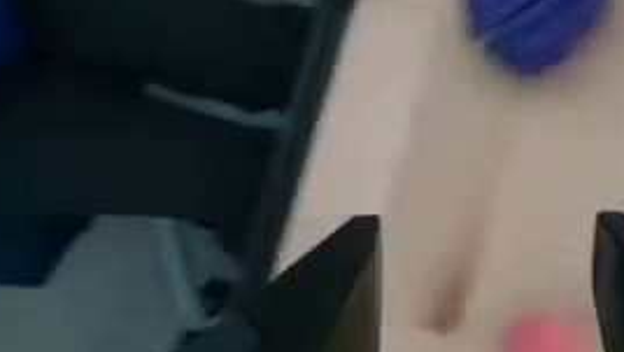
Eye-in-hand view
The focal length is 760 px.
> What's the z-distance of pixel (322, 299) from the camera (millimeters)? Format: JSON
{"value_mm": 78}
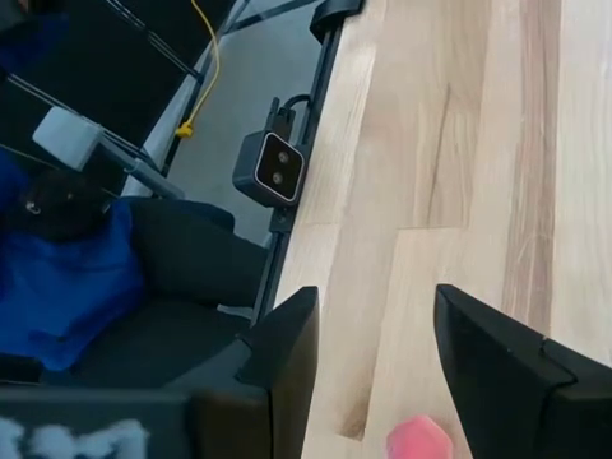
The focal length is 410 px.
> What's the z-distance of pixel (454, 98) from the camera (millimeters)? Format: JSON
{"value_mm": 285}
